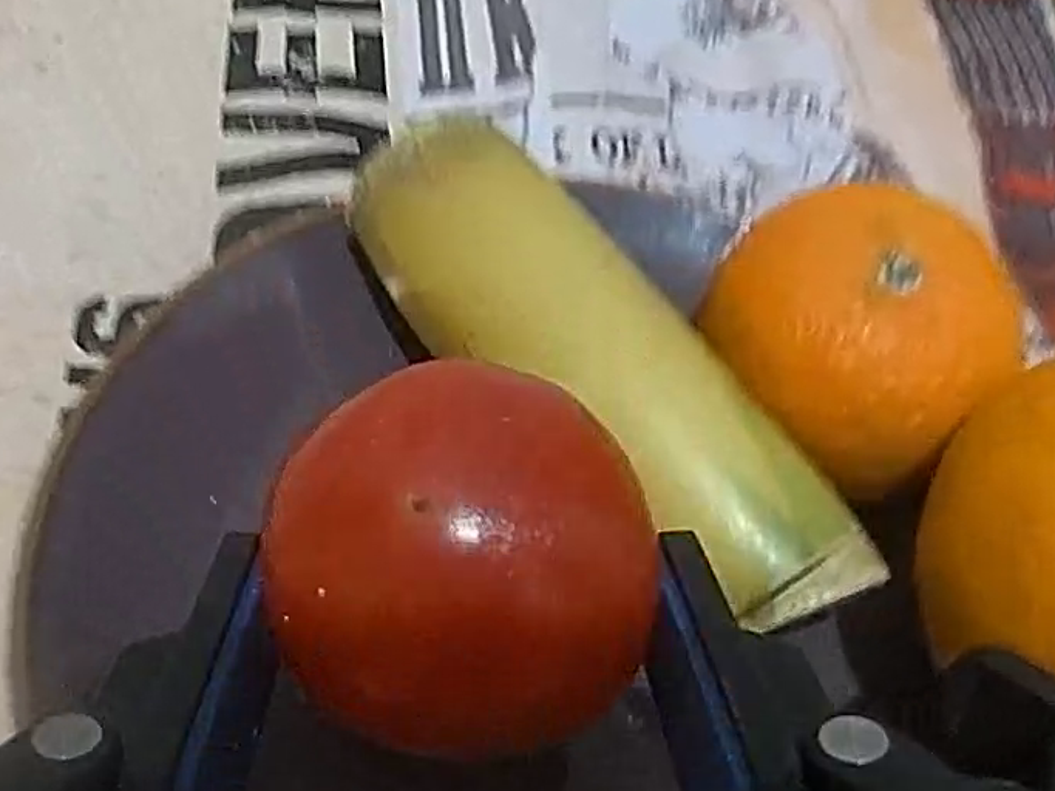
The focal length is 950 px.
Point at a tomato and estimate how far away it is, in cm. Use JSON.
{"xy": [459, 563], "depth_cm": 9.5}
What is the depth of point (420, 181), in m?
0.169
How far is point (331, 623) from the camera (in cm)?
9.7
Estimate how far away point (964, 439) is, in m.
0.133
